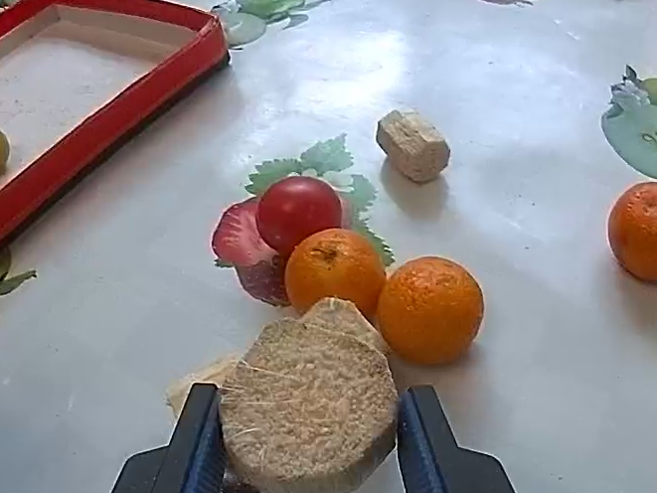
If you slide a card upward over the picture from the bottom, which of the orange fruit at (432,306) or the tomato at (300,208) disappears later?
the tomato
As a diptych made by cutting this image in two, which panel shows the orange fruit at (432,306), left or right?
right
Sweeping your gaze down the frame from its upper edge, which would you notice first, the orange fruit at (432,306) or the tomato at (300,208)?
the tomato
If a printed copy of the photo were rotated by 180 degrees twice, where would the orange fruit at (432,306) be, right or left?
right
